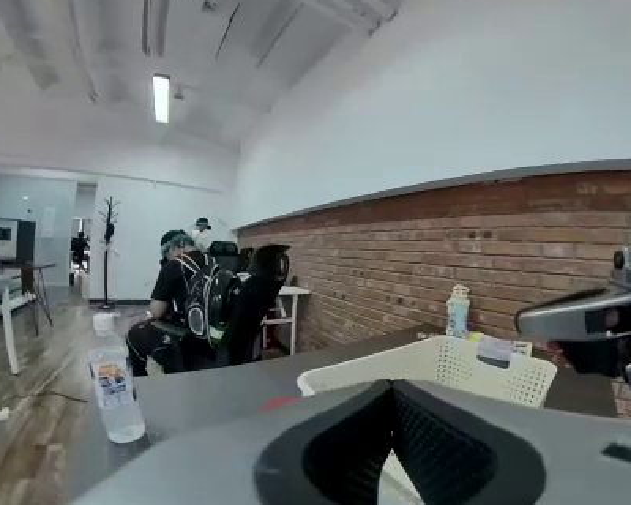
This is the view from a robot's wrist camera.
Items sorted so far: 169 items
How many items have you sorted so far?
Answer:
I have sorted 169 items so far.
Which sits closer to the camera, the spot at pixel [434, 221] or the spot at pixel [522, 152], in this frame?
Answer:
the spot at pixel [522, 152]
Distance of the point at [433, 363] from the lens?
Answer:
44 centimeters
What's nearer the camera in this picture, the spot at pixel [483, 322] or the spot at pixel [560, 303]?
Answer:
the spot at pixel [560, 303]
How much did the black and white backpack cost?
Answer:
Can't tell from a photo.
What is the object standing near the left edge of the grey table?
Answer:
It is a clear plastic bottle with a white cap.
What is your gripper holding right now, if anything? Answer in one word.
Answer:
Nothing.
